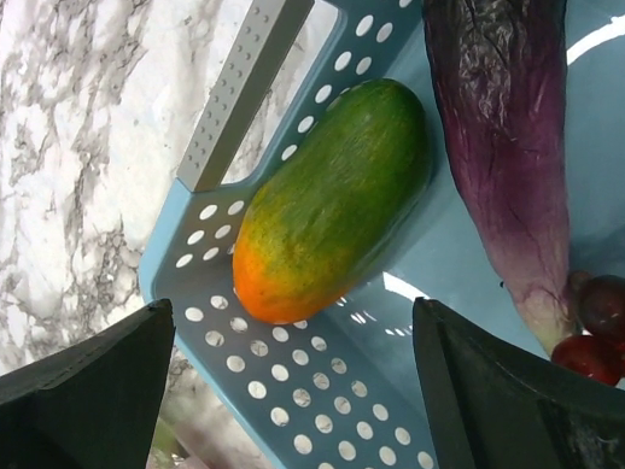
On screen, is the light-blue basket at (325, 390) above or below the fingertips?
below

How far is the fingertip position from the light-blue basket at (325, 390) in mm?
83 mm

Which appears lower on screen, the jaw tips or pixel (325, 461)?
pixel (325, 461)

